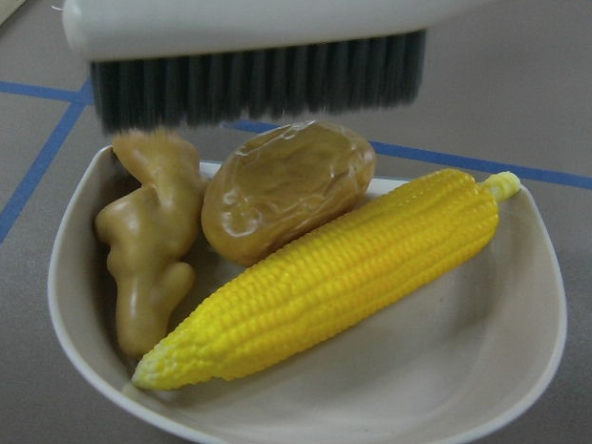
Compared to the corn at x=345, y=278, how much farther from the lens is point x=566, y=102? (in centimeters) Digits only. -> 14.2
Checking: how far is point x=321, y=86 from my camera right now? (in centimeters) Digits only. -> 14.6
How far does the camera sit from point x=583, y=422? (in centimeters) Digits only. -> 20.6
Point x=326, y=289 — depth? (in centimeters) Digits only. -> 18.3
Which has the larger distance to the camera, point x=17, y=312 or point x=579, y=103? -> point x=579, y=103
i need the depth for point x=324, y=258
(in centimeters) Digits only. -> 18.8
